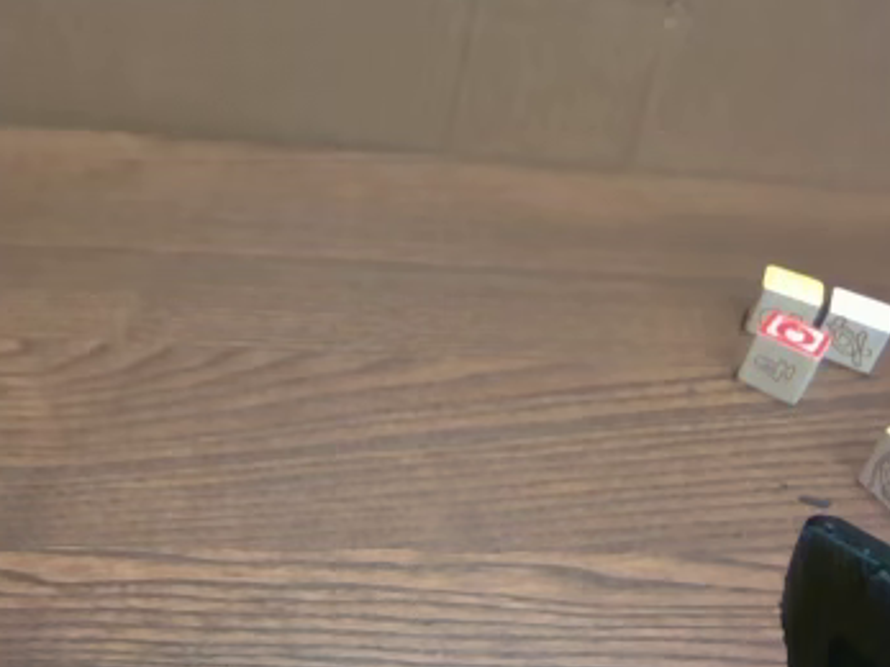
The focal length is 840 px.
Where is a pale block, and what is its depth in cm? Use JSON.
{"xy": [857, 324], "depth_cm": 43.2}
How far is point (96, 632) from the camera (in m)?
0.263
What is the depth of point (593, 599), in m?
0.296
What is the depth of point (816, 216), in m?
0.609
